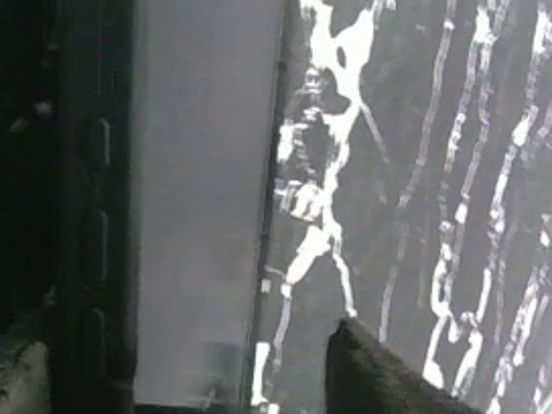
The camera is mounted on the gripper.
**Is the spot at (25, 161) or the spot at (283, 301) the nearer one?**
The spot at (25, 161) is nearer the lens.

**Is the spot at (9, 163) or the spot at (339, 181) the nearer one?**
The spot at (9, 163) is nearer the lens.

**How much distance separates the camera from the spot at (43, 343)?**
Depth: 12.9 centimetres.

